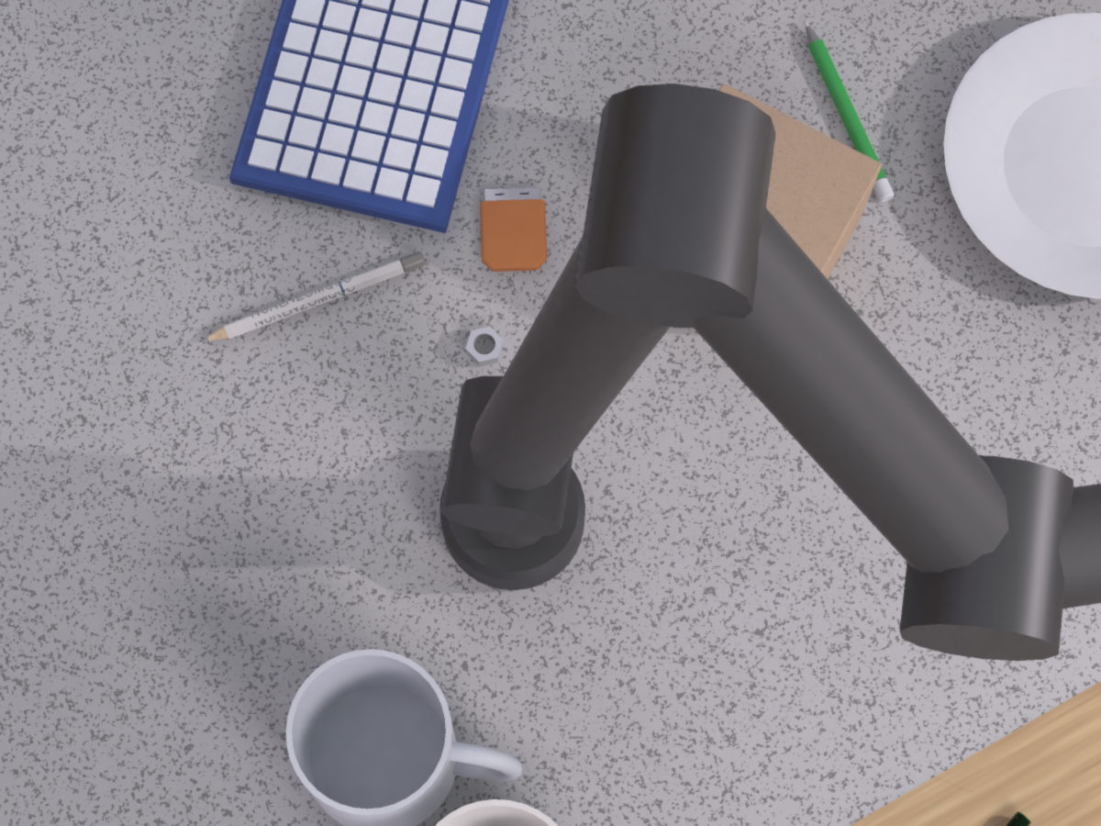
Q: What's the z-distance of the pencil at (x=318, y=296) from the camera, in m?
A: 1.33 m
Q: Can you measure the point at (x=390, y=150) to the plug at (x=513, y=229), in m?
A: 0.09 m
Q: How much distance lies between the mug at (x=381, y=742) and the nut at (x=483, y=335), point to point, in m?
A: 0.24 m
